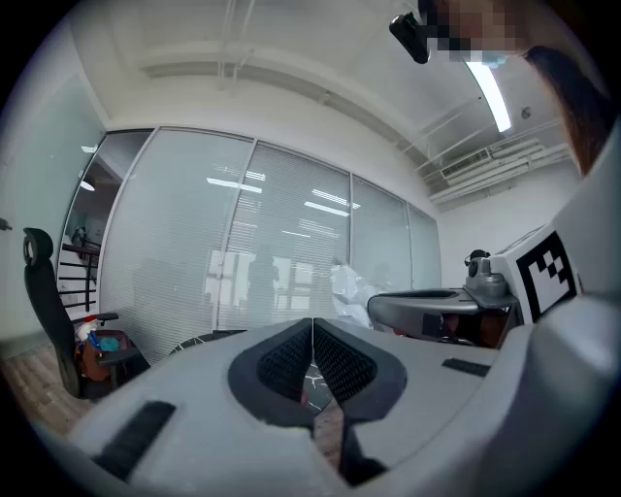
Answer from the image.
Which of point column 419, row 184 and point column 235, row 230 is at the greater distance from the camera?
Point column 419, row 184 is the farther one.
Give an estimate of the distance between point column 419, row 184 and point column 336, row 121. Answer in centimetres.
It's about 194.5 centimetres.
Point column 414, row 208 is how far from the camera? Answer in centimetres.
I'd say 206.9 centimetres.
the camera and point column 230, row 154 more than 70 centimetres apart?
yep
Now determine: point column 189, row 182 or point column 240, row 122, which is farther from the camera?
Point column 240, row 122 is more distant.
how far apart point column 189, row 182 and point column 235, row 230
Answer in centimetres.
They're about 57.1 centimetres apart.
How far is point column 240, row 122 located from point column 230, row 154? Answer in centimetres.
I'd say 46.7 centimetres.
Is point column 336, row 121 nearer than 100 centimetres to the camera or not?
nope
